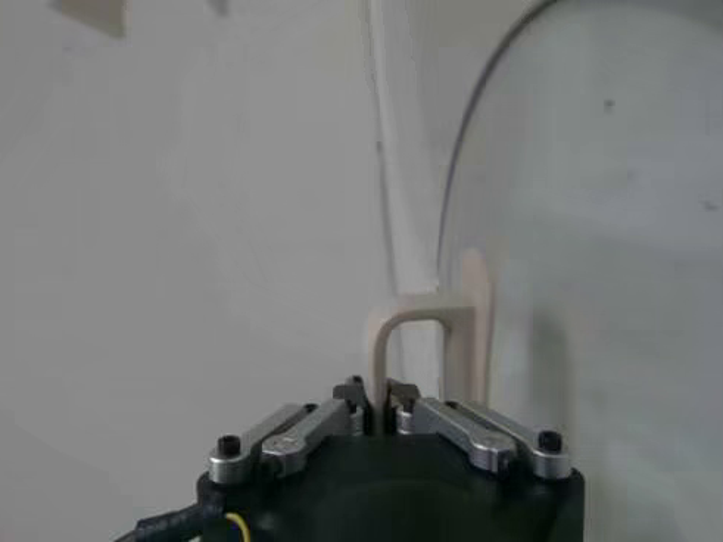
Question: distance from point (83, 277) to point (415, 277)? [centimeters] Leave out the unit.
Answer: 37.6

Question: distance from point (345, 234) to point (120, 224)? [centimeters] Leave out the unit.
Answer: 25.2

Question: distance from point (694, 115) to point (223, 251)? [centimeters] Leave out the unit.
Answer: 48.7

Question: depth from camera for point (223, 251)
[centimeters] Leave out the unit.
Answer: 55.0

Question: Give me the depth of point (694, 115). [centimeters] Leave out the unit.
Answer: 12.9

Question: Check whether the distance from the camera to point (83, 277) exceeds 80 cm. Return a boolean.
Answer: false

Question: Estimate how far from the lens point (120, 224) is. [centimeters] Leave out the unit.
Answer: 53.1

